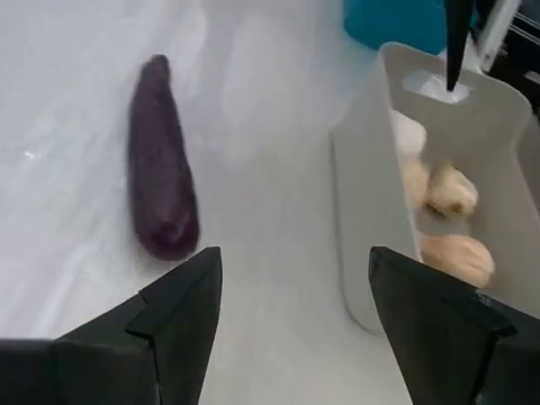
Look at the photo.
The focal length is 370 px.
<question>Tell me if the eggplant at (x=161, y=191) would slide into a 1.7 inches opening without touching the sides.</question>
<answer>yes</answer>
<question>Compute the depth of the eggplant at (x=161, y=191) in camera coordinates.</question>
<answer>The depth of the eggplant at (x=161, y=191) is 7.3 inches.</answer>
